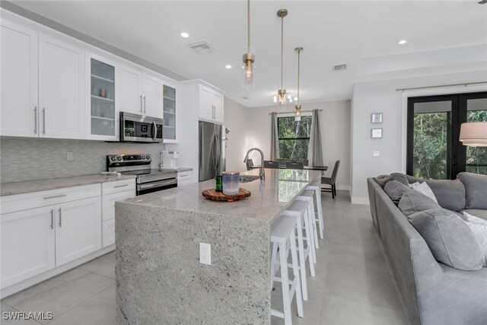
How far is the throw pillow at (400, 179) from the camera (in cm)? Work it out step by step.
Opposite edges: (390, 174), (409, 183)
True size ≈ 28.7 cm
Size in pixels = sqrt((409 - 390)^2 + (183 - 174)^2) = 21 px
Focal length ≈ 230 px
Depth = focal length * true size / size in pixels = 230 * 28.7 / 21 = 314.3 cm
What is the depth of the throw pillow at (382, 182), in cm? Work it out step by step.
Opposite edges: (389, 175), (379, 186)
True size ≈ 21.2 cm
Size in pixels = sqrt((389 - 379)^2 + (186 - 175)^2) = 15 px
Depth = focal length * true size / size in pixels = 230 * 21.2 / 15 = 325.1 cm
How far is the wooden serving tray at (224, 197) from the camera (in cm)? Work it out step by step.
Opposite edges: (202, 195), (250, 194)
True size ≈ 32.7 cm
Size in pixels = sqrt((250 - 202)^2 + (195 - 194)^2) = 48 px
Depth = focal length * true size / size in pixels = 230 * 32.7 / 48 = 156.7 cm
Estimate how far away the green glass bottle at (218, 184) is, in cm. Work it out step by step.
Opposite edges: (218, 175), (218, 191)
True size ≈ 12.4 cm
Size in pixels = 191 - 175 = 16 px
Depth = focal length * true size / size in pixels = 230 * 12.4 / 16 = 178.2 cm
